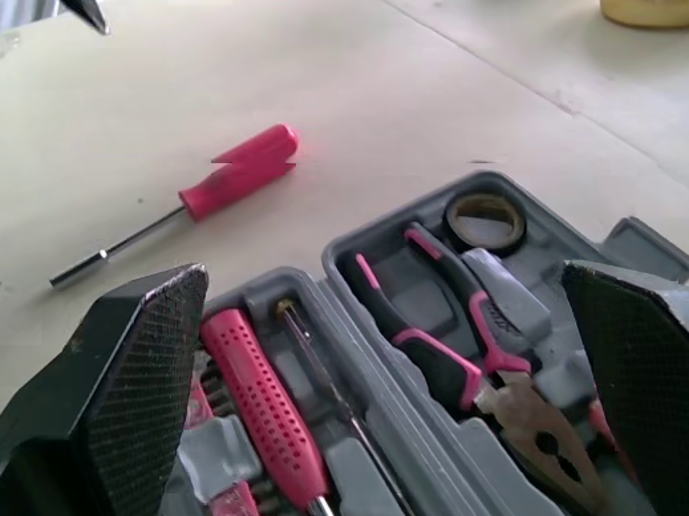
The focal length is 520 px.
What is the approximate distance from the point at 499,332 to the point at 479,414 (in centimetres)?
4.0

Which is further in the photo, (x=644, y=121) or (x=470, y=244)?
(x=644, y=121)

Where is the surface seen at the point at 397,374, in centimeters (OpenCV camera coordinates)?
(2.2, 5.0, 22.6)

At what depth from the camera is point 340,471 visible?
0.683ft

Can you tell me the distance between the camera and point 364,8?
0.493m

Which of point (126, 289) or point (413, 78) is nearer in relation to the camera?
point (126, 289)

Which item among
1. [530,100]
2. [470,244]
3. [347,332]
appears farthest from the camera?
[530,100]

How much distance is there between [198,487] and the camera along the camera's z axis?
0.687 ft

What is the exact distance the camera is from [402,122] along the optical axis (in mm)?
369

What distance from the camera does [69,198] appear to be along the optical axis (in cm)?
36.5

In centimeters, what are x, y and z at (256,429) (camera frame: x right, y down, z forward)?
(-3.7, 7.2, 22.2)

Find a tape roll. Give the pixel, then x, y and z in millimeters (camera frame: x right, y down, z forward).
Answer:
(486, 220), at (77, -20, 289)

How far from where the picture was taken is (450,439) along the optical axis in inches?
8.10

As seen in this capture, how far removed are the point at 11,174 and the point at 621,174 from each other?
0.428 m

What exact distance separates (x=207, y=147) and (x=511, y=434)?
281 mm

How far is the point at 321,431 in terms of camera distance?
0.224 m

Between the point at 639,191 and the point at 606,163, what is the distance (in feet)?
0.093

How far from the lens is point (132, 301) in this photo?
7.4cm
